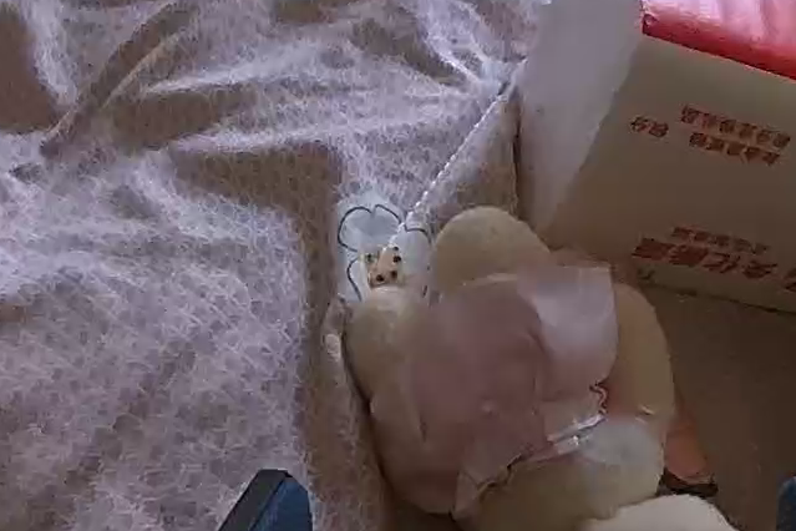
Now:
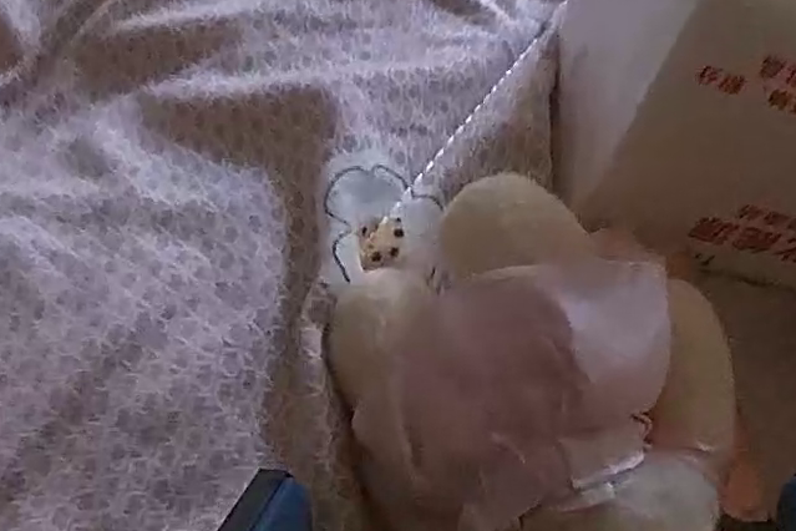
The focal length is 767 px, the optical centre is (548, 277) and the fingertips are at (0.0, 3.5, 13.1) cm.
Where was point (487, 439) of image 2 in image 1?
[480, 410]
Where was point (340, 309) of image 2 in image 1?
[356, 319]
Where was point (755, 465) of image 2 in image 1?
[695, 437]
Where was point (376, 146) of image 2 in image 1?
[375, 189]
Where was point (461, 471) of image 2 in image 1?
[460, 437]
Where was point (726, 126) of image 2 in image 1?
[657, 163]
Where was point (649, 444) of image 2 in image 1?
[604, 408]
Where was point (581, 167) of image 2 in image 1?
[542, 200]
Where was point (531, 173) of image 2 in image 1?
[502, 206]
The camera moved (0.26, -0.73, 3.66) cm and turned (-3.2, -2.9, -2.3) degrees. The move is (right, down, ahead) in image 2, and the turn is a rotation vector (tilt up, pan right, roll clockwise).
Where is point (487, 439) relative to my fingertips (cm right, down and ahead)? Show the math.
Match in image 1: (480, 410)
Lens distortion: small
Corrected for the turn = (480, 410) rotated by (3.2, 2.9, 2.3) degrees = (515, 364)
Disparity in y = 364 − 439 = -75 px
Pixels from centre = 364 − 277 = 87 px
Depth = (focal length × move down − pixels from centre × move ahead) / disparity = (767 × (-0.73) − 87 × 3.66) / (-75) = (-559.91 − 318.42) / (-75) = -878.33 / (-75) = 11.7 cm
Right of the camera = (x − centre x) × depth / focal length = (487 − 548) × 11.7 / 767 = -0.9 cm
Down from the camera = (y − centre y) × depth / focal length = (439 − 277) × 11.7 / 767 = 2.5 cm
From the fingertips = (right, down, depth) − fingertips = (-0.9, 2.5, 11.7) − (0.0, 3.5, 13.1) = (-0.9, -1.0, -1.4) cm
Between the fingers? maybe
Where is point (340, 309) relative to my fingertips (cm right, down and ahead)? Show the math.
Match in image 1: (356, 319)
Lens distortion: small
Corrected for the turn = (356, 319) rotated by (3.2, 2.9, 2.3) degrees = (396, 269)
Disparity in x = 396 − 340 = 56 px
Pixels from centre = 396 − 548 = -152 px
Depth = (focal length × move right − pixels from centre × move ahead) / disparity = (767 × 0.26 − (-152) × 3.66) / 56 = (199.42 − (-556.32)) / 56 = 755.74 / 56 = 13.5 cm
Right of the camera = (x − centre x) × depth / focal length = (340 − 548) × 13.5 / 767 = -3.7 cm
Down from the camera = (y − centre y) × depth / focal length = (309 − 277) × 13.5 / 767 = 0.6 cm
From the fingertips = (right, down, depth) − fingertips = (-3.7, 0.6, 13.5) − (0.0, 3.5, 13.1) = (-3.7, -2.9, 0.4) cm
Between the fingers? no
